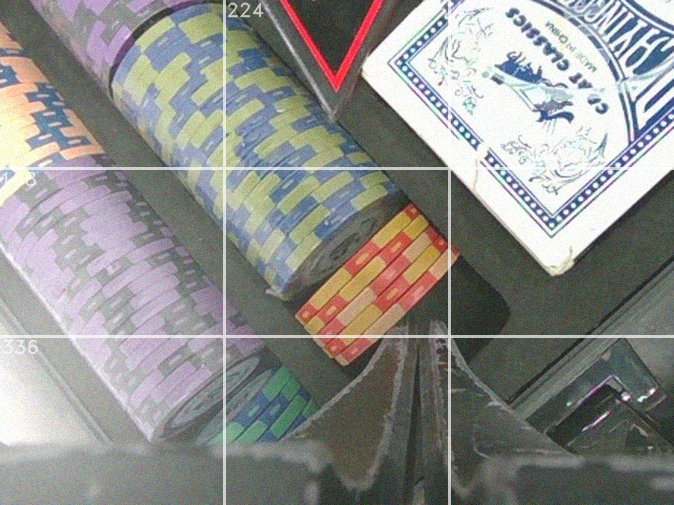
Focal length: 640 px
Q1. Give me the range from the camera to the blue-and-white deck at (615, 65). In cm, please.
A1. 12.6 centimetres

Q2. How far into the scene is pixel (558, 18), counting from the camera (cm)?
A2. 12.9 centimetres

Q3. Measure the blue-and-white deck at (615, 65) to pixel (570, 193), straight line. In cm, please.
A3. 2.8 centimetres

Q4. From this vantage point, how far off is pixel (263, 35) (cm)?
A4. 15.8 centimetres

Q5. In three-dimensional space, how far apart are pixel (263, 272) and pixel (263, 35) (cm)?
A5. 5.7 centimetres

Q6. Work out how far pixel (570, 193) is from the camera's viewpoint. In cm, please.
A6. 13.1 centimetres

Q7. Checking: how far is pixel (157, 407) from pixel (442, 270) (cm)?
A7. 7.4 centimetres

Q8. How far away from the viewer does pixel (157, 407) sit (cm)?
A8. 15.5 centimetres

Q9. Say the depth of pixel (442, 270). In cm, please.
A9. 14.2 centimetres

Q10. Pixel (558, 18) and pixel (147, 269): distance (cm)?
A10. 11.1 centimetres

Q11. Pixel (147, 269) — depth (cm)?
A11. 16.2 centimetres

